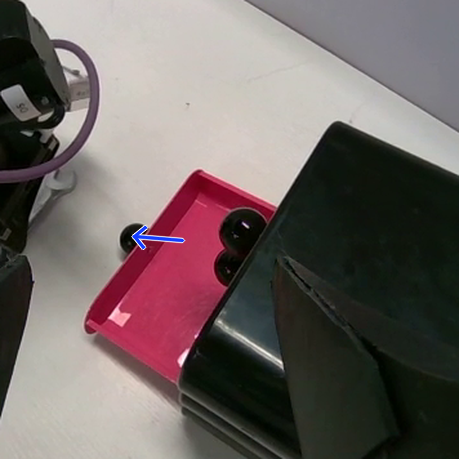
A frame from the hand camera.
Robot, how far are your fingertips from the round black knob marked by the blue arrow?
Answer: 30 cm.
